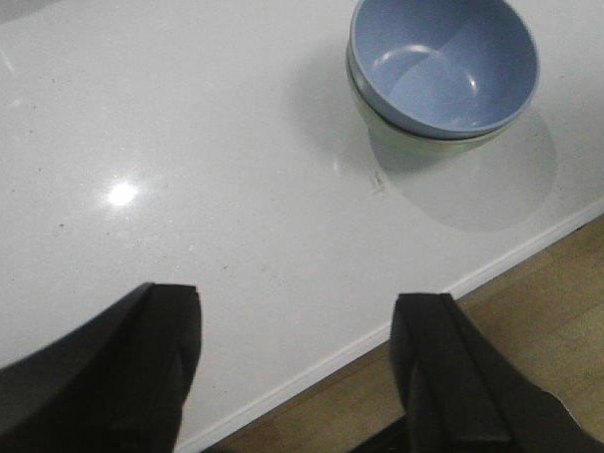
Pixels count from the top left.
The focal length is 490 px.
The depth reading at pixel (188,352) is 0.103 m.
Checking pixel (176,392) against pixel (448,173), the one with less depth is pixel (176,392).
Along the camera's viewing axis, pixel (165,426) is 0.087 m out.
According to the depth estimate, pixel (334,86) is 0.402 m from the camera.
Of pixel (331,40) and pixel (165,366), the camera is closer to pixel (165,366).
